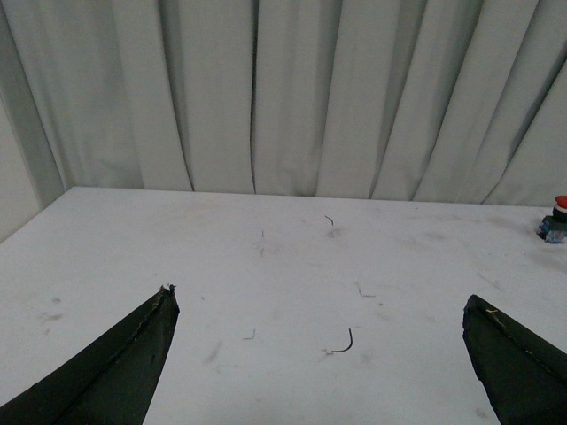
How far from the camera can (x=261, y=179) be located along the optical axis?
0.68m

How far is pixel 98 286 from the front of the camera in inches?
18.55

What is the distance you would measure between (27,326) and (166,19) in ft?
1.50

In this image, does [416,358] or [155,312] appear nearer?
[155,312]

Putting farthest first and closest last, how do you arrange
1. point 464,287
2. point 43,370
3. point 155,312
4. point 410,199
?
point 410,199 → point 464,287 → point 43,370 → point 155,312

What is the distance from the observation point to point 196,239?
57.1 centimetres

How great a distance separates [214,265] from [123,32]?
0.37 metres

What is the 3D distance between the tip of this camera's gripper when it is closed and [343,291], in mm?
394

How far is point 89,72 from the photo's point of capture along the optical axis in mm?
569

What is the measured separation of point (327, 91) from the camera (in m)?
0.58

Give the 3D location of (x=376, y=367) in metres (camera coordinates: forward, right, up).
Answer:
(0.378, 0.099, -0.162)

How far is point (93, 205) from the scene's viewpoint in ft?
2.13

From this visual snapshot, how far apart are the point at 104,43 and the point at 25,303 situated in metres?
0.40

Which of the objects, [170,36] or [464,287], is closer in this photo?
[464,287]

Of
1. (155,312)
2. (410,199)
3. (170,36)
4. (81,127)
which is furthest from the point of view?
(410,199)

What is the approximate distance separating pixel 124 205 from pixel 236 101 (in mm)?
284

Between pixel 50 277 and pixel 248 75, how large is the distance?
41.4 centimetres

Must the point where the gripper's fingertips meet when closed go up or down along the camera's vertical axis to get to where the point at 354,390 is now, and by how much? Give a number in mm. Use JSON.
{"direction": "down", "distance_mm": 153}

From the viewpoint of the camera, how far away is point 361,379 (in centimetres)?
36.6

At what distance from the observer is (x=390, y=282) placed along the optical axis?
1.644 feet

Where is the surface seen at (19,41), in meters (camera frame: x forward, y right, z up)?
(0.538, -0.405, 0.271)

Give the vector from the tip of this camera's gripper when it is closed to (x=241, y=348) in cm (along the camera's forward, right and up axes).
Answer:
(29.2, -5.7, -12.5)

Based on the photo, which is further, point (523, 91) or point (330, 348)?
point (523, 91)

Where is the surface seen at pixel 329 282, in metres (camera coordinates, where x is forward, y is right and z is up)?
(0.496, 0.063, -0.090)

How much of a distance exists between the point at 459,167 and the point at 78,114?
0.69 m

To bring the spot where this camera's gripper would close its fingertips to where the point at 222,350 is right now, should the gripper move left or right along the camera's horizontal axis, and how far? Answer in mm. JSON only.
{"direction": "left", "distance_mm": 77}

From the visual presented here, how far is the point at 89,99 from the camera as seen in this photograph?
59.5 cm
